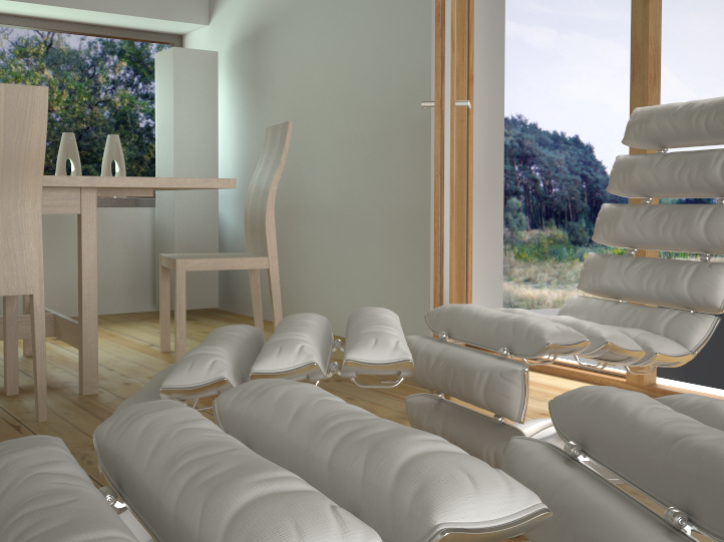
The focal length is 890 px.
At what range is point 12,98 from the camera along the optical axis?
8.43ft

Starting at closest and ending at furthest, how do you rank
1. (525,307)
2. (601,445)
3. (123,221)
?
(601,445)
(123,221)
(525,307)

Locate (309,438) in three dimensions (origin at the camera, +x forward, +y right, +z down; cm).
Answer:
(99, -6, 18)

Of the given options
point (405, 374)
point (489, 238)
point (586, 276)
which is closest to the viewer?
point (405, 374)

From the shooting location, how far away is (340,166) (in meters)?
4.40

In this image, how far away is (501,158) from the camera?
4.07 meters

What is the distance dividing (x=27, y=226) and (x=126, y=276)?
268 cm

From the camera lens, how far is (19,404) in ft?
9.66

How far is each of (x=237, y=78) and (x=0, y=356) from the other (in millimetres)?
2224

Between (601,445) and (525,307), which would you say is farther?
(525,307)

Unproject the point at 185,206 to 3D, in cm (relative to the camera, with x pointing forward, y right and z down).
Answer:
(507, -102, -37)

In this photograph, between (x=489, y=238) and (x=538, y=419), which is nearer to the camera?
(x=538, y=419)

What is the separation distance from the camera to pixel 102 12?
5145 millimetres

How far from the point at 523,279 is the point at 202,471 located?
710 inches

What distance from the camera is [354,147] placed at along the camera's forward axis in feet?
14.1

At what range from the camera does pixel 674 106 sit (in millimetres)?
2579

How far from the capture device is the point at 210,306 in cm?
520

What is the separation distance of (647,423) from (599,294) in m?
1.54

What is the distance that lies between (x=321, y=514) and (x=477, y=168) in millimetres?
3365

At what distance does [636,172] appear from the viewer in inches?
103

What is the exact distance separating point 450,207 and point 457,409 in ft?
2.94

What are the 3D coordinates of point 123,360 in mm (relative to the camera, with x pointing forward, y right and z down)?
(3767, -1009, 377)
